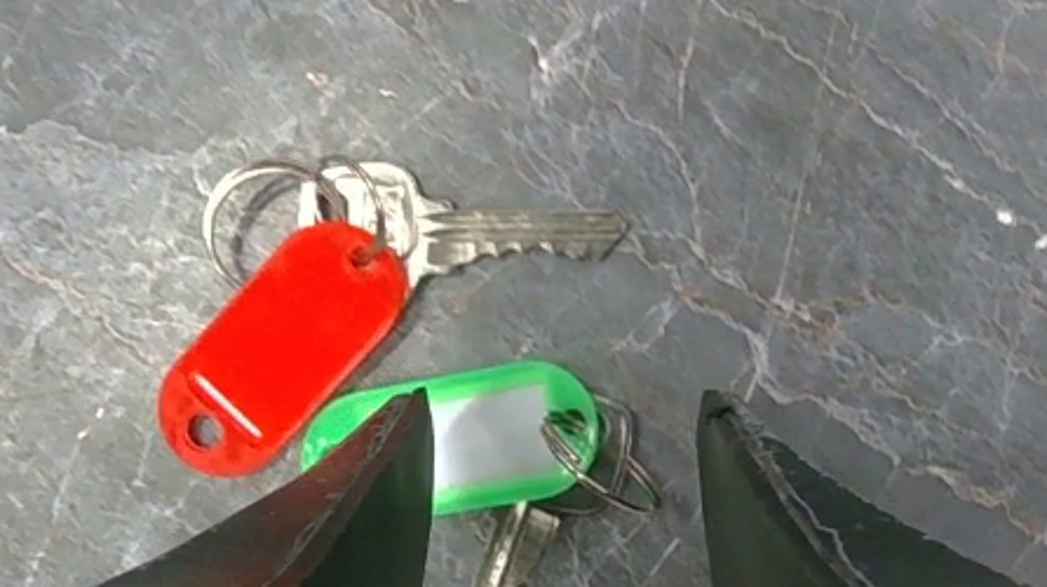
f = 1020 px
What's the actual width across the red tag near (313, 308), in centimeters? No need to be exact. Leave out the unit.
2
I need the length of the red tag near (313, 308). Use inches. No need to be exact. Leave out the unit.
2
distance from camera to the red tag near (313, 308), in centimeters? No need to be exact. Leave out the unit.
16
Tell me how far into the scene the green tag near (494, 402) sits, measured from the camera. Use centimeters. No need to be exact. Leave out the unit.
16
